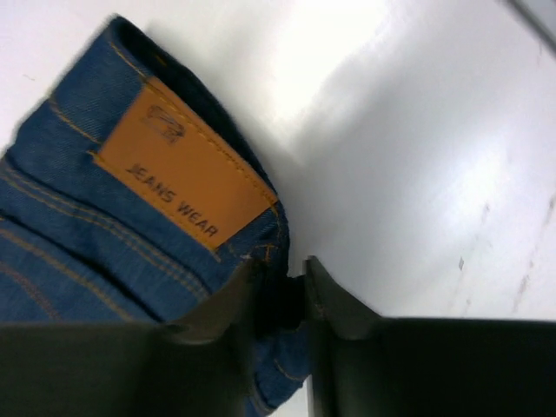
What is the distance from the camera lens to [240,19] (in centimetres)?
15.3

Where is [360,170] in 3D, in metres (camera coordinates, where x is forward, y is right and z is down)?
(0.162, 0.040, -0.017)

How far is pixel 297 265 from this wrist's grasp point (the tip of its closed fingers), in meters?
0.039

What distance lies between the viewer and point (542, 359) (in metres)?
0.032

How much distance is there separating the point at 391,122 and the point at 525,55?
55 millimetres

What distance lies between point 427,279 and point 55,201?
20.1cm

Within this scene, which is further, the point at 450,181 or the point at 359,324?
the point at 450,181

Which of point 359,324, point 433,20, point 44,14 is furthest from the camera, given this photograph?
point 44,14

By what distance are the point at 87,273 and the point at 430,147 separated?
7.70 inches

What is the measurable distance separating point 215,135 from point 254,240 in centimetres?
5.4

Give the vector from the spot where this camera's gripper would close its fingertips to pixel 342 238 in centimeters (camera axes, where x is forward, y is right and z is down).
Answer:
(2.7, 3.6, -0.8)

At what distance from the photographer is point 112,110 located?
6.13 inches

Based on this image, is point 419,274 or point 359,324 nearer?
point 359,324

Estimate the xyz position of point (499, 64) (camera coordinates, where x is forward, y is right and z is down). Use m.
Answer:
(0.136, 0.090, -0.057)

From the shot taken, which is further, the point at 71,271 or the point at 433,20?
the point at 71,271

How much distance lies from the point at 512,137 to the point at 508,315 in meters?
0.088

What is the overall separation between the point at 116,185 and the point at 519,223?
0.634 feet

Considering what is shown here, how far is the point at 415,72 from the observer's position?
143 mm

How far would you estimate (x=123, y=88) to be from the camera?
0.493 ft

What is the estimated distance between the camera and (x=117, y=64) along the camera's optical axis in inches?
5.80

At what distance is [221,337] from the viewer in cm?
6.8

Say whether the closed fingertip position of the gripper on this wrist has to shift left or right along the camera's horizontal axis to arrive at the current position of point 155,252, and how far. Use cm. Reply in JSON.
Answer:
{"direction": "left", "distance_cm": 6.4}

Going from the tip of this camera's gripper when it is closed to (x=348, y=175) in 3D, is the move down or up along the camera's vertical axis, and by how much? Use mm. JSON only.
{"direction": "up", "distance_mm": 38}

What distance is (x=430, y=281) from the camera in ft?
0.566

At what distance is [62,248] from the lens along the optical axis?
202 millimetres

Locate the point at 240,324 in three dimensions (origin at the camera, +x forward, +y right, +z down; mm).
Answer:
(89, -9, 30)

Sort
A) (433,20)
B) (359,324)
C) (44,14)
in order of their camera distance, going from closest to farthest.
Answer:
1. (359,324)
2. (433,20)
3. (44,14)
